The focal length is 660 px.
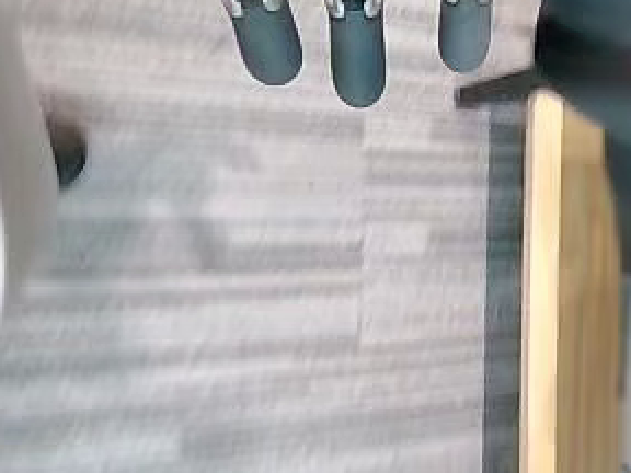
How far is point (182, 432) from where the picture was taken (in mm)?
569

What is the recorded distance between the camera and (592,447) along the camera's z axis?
56.5cm

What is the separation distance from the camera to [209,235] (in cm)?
56.1

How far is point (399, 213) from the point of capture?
24.18 inches

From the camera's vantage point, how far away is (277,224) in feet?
1.897

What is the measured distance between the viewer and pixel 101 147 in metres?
0.527

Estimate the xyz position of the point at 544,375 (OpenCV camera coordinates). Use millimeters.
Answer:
(199, 120, 561)

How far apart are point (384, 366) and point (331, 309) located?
0.254 feet

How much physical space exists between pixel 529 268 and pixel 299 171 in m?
0.218

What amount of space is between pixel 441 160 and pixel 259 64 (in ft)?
1.540

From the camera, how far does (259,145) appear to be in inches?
22.30

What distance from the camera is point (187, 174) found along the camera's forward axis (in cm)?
55.0

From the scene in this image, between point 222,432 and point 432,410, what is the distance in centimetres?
20.0

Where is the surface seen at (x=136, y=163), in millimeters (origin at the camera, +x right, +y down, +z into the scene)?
(-138, -60, 537)

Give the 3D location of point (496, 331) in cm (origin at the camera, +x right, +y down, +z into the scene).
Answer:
(18.4, 9.5, 65.5)

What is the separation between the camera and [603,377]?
56.2 cm

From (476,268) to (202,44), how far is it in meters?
0.331

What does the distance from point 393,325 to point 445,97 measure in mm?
224
